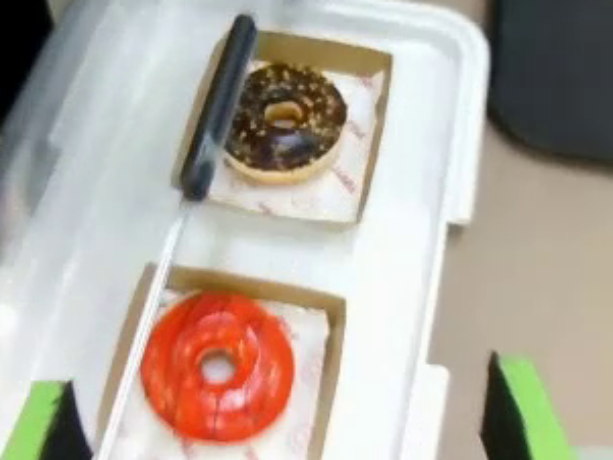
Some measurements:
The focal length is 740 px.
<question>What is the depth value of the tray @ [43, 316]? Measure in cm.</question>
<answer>48.1 cm</answer>
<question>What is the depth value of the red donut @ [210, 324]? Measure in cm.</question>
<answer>43.6 cm</answer>
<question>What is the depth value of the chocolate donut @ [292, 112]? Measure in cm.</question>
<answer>51.9 cm</answer>
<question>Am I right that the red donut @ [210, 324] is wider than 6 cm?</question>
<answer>yes</answer>
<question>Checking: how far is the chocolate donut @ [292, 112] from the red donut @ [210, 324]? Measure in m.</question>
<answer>0.166 m</answer>
